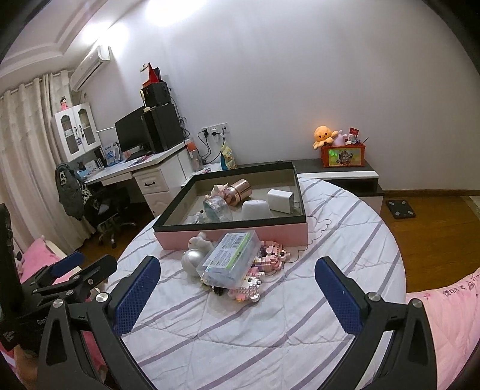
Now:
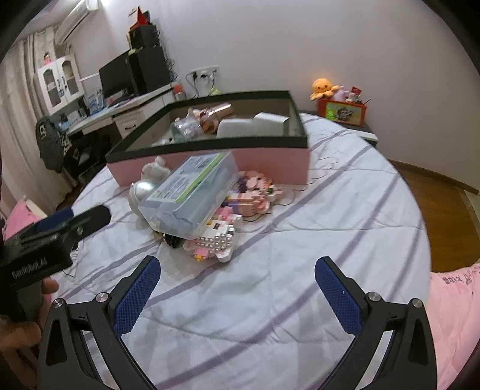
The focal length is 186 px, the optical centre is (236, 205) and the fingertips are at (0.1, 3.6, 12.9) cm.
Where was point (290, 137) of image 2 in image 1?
[294, 217]
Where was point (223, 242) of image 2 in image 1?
[254, 289]
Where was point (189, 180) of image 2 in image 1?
[231, 253]
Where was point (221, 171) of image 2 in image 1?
[249, 244]
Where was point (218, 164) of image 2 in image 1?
[248, 241]
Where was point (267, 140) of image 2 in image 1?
[278, 220]
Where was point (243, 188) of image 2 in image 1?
[264, 253]
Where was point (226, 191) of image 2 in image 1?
[253, 257]
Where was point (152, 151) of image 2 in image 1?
[195, 227]
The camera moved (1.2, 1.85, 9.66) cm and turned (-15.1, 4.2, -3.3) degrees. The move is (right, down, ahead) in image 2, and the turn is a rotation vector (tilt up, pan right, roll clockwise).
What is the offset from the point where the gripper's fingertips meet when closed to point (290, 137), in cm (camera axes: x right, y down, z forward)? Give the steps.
Same point in image 1: (294, 217)
Lens distortion: too large to triangulate
Depth by eye ≈ 16.9 cm
Right of the camera ≈ 5.4 cm
Down from the camera ≈ -6.7 cm
From the fingertips = (right, down, depth) - fingertips = (5.4, -6.7, 16.9) - (0.1, 3.6, 12.9) = (5.3, -10.3, 4.0) cm
Would closing now pinch that exact spot? no
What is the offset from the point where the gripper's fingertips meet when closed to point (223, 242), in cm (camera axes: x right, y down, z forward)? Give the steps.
Same point in image 1: (254, 289)
Lens distortion: too large to triangulate
Depth by eye ≈ 14.3 cm
Right of the camera = (x - centre x) * depth / focal length = (223 - 236) * 14.3 / 186 = -1.0 cm
Down from the camera = (y - centre y) * depth / focal length = (242 - 205) * 14.3 / 186 = 2.8 cm
From the fingertips = (right, down, depth) - fingertips = (-1.0, 2.8, 14.3) - (0.1, 3.6, 12.9) = (-1.1, -0.8, 1.4) cm
Would closing now pinch that exact spot? no
